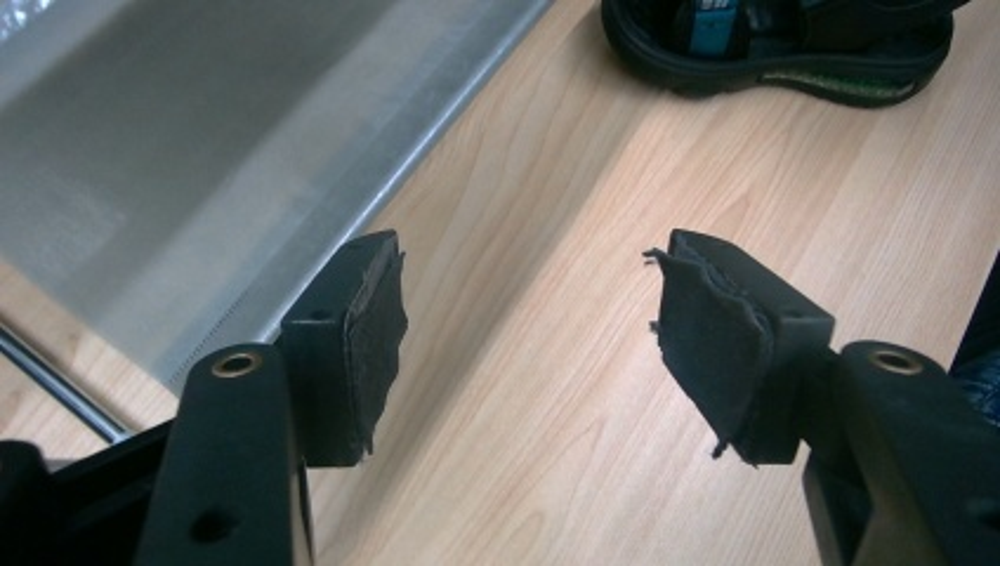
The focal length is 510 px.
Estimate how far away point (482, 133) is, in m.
0.281
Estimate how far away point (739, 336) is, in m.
0.082
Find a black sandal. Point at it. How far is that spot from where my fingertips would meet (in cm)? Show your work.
Where the fingertips would meet: pixel (522, 261), depth ≈ 10.8 cm
Black sandal: pixel (854, 53), depth ≈ 26.7 cm
Forward = object depth - fingertip depth = 26.7 - 10.8 = 15.9 cm
Right of the fingertips ≈ 18.2 cm
Down from the fingertips ≈ -11.7 cm
Straight-line distance = √(forward² + right² + down²) = √(15.9² + 18.2² + (-11.7)²) = 26.9 cm
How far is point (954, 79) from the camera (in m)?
0.296
